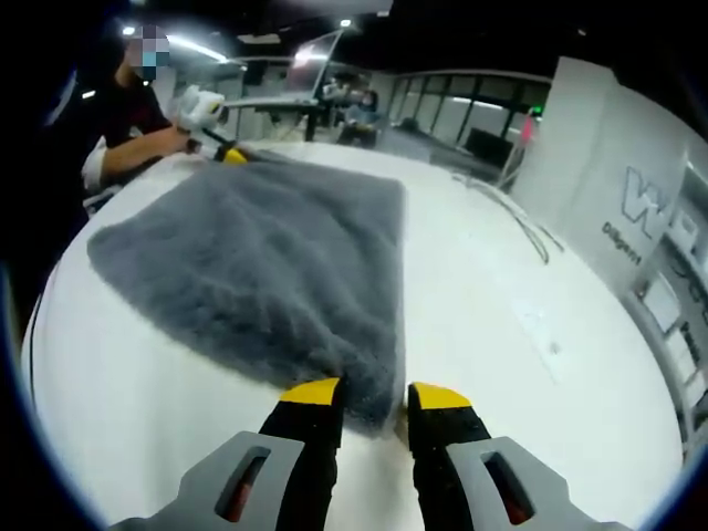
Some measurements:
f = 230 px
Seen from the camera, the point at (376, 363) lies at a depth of 11.9 centimeters.
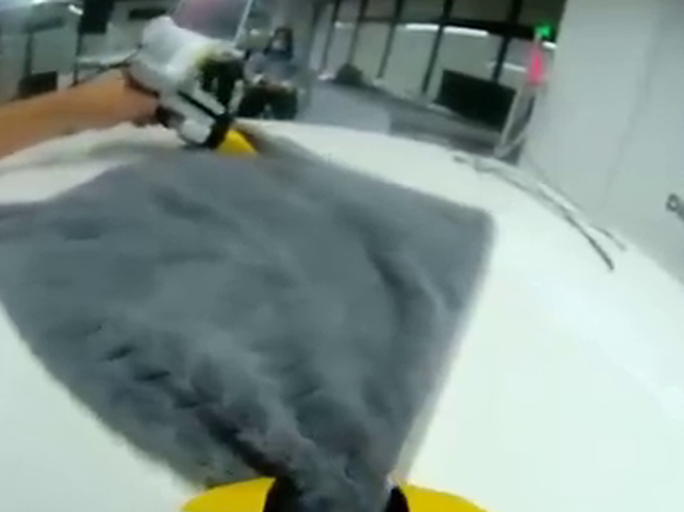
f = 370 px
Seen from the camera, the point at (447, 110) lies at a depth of 238.9 centimeters.
